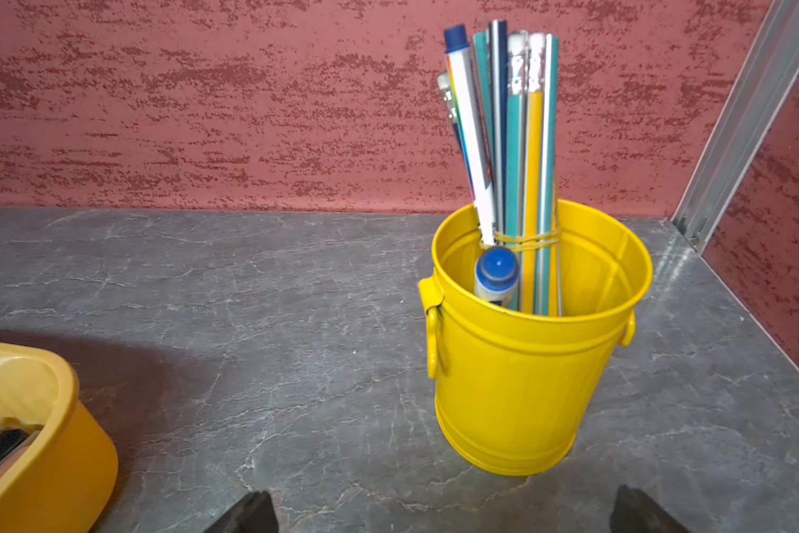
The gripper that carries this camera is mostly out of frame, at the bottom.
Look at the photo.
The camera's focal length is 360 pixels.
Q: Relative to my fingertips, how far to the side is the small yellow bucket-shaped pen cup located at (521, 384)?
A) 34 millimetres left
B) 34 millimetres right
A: B
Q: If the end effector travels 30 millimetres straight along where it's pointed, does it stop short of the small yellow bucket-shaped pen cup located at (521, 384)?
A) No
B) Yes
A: B
